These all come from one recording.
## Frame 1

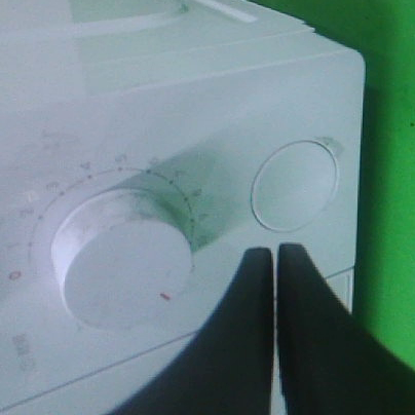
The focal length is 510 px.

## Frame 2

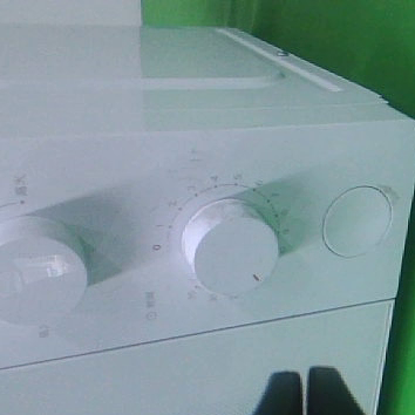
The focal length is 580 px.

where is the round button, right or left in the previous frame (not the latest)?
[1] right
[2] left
[1]
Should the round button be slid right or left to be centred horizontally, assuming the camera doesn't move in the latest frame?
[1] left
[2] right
[1]
